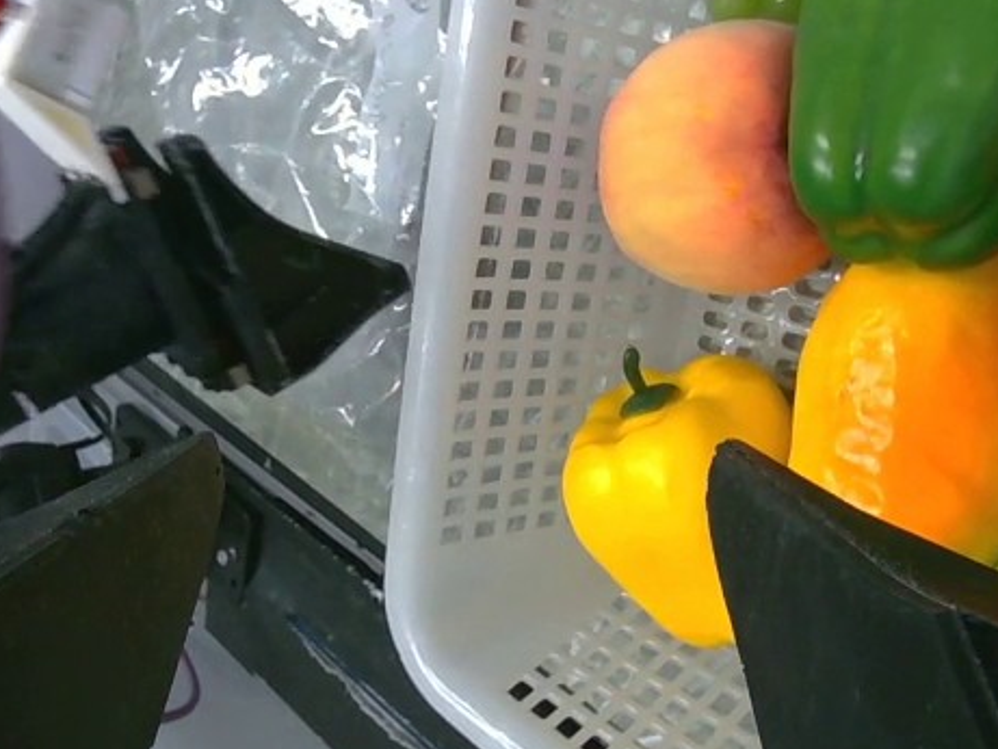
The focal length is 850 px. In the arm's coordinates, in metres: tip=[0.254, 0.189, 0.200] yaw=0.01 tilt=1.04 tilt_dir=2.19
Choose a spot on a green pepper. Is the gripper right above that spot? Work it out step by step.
Green pepper: at (970, 29)
Where the gripper would land: (799, 386)
Offset right in the image ~ 0.051 m
Offset up in the image ~ 0.083 m
Image right, in the arm's axes = (cos(yaw), sin(yaw)) = (cos(0.01), sin(0.01)) = (1.000, 0.010)
Image up, in the arm's axes = (-sin(yaw), cos(yaw)) = (-0.010, 1.000)
Move = offset right * image right + offset up * image up = 0.051 * (1.000, 0.010) + 0.083 * (-0.010, 1.000) = (0.050, 0.084) m
Goal = tip + move = (0.254, 0.189) + (0.050, 0.084) = (0.304, 0.273) m
Length of the move = sqrt(0.050**2 + 0.084**2) = 0.098 m
Lined up (within 0.02 m)? 0.098 >= 0.02, so no
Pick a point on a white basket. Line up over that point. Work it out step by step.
White basket: at (618, 724)
Where the gripper would land: (799, 386)
Offset right in the image ~ -0.048 m
Offset up in the image ~ -0.113 m
Image right, in the arm's axes = (cos(yaw), sin(yaw)) = (cos(0.01), sin(0.01)) = (1.000, 0.010)
Image up, in the arm's axes = (-sin(yaw), cos(yaw)) = (-0.010, 1.000)
Move = offset right * image right + offset up * image up = -0.048 * (1.000, 0.010) + (-0.113) * (-0.010, 1.000) = (-0.047, -0.113) m
Goal = tip + move = (0.254, 0.189) + (-0.047, -0.113) = (0.207, 0.076) m
Length of the move = sqrt((-0.047)**2 + (-0.113)**2) = 0.122 m
Lined up to begin with (within 0.02 m)? 0.122 >= 0.02, so no
